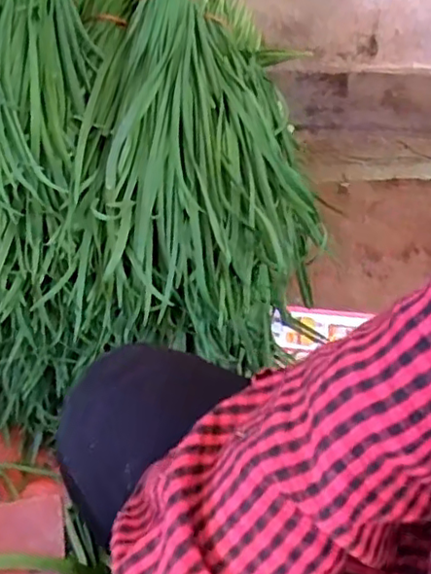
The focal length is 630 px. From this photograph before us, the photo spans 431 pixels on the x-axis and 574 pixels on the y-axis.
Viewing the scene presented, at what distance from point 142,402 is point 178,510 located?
0.117 metres

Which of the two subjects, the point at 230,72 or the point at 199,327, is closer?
the point at 199,327

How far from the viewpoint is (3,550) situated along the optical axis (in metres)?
0.455

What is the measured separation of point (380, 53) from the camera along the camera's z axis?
116.4 centimetres

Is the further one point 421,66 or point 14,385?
point 421,66

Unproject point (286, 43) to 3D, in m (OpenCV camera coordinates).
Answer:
(0.131, -0.448, 1.134)

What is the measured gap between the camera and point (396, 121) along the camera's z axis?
4.066 feet

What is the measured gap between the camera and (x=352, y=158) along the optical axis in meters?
1.222

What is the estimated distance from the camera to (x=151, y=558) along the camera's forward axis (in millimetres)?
314

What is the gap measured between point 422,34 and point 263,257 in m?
0.670

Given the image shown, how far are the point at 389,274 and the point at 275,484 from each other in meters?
0.796

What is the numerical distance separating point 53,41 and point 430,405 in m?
0.596

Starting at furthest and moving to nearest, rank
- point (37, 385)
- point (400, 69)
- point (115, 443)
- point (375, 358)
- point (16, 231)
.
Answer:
point (400, 69) > point (37, 385) > point (16, 231) > point (115, 443) > point (375, 358)

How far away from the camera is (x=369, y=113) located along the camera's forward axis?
1.230 meters

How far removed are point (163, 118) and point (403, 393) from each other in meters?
0.488

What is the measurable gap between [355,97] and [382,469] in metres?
1.060

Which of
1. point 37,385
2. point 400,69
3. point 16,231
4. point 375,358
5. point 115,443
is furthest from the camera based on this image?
point 400,69

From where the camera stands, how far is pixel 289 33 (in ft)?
3.671

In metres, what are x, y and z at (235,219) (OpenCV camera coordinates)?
(0.022, -0.074, 0.684)

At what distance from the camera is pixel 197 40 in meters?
0.760

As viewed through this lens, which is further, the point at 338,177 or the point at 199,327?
the point at 338,177

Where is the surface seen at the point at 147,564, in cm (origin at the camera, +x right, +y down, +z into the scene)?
(-3.3, 13.4, 31.4)

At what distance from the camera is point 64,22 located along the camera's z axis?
0.715 meters
